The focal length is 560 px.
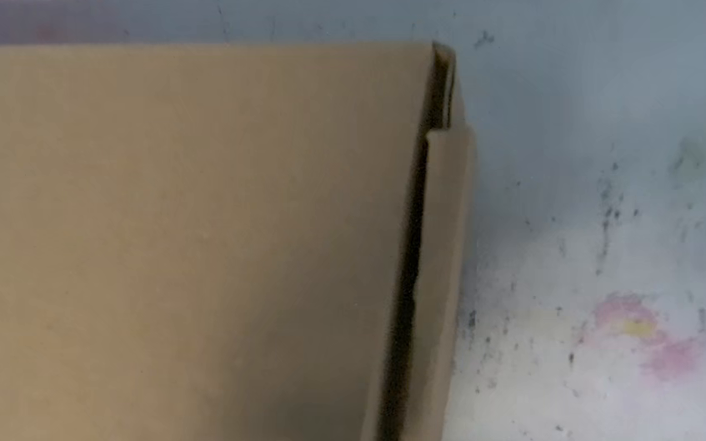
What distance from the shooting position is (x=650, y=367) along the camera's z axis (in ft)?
0.537

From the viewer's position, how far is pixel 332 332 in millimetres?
120

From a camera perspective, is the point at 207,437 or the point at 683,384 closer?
the point at 207,437

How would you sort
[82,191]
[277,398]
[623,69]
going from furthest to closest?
[623,69], [82,191], [277,398]

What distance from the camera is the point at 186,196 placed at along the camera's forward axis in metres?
0.139

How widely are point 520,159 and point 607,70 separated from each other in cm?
3.1

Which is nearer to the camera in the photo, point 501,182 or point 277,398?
point 277,398

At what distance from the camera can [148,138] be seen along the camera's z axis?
0.147 metres

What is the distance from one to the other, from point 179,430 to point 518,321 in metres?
0.103

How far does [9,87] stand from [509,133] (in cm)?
15.3

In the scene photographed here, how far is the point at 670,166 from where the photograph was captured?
0.165 m

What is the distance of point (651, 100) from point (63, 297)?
0.544 ft

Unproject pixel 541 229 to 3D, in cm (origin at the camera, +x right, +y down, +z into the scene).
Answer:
(5.4, 0.4, 17.3)

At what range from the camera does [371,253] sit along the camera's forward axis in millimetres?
123

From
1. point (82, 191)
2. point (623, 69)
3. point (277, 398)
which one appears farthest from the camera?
point (623, 69)

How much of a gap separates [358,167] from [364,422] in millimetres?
52

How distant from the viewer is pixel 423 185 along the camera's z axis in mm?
128

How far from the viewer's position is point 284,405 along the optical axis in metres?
0.117

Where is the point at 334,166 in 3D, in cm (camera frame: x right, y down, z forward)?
(-0.5, -1.1, 13.1)

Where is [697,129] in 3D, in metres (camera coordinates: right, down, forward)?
(0.090, -0.022, 0.164)

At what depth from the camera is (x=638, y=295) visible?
0.543ft

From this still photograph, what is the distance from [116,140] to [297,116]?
2.08 inches

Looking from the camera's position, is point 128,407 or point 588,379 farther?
point 588,379
